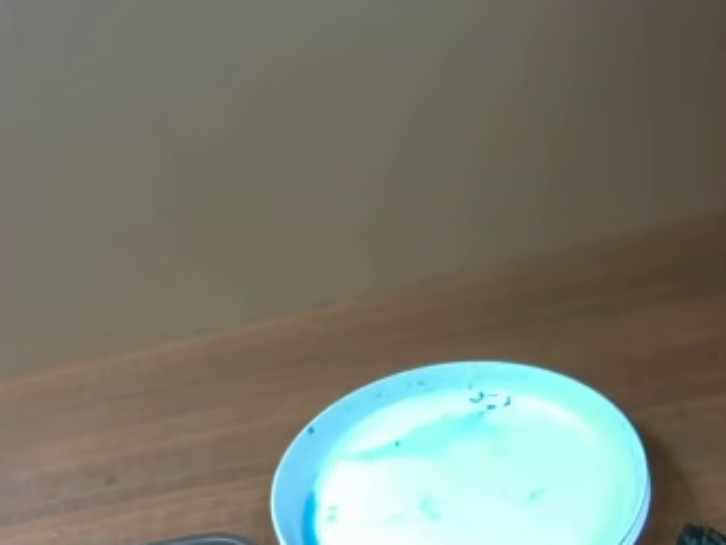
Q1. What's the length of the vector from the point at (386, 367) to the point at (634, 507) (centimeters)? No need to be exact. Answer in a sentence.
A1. I'd say 23 centimeters.

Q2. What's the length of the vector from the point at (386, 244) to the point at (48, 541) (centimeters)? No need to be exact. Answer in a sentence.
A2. I'd say 35 centimeters.

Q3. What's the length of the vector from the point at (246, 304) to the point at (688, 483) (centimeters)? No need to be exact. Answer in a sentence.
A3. I'd say 40 centimeters.

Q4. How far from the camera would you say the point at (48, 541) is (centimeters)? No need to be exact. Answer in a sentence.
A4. I'd say 41 centimeters.

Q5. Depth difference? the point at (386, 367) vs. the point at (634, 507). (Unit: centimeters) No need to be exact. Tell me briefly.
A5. Something like 20 centimeters.

